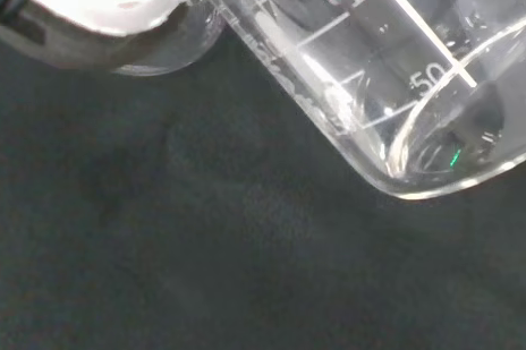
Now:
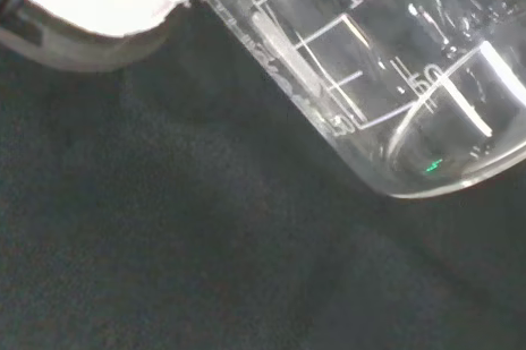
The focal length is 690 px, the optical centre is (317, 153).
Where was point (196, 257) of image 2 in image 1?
[260, 330]
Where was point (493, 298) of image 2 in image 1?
out of view
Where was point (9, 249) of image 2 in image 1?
[55, 332]
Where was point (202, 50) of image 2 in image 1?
[247, 105]
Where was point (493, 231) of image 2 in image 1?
out of view
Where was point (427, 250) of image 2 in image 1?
out of view
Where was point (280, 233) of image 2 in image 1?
[356, 296]
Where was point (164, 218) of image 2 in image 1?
[221, 286]
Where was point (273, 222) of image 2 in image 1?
[346, 283]
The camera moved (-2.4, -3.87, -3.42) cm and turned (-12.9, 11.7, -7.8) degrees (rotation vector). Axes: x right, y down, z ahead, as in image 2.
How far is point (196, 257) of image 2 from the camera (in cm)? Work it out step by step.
Match in image 1: (260, 330)
Lens distortion: small
Without the rotation = (260, 330) rotated by (12.9, -11.7, 7.8) degrees = (104, 156)
Parallax in y = 156 − 257 = -101 px
Pixels from centre = 156 − 153 = 3 px
Depth = (focal length × move down − pixels from centre × move ahead) / parallax = (690 × (-3.87) − 3 × (-3.42)) / (-101) = (-2670.3 − (-10.26)) / (-101) = -2660.04 / (-101) = 26.3 cm
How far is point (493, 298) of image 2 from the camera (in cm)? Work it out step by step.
Match in image 1: out of view, so can't triangulate
Estimated depth ≈ 31.3 cm
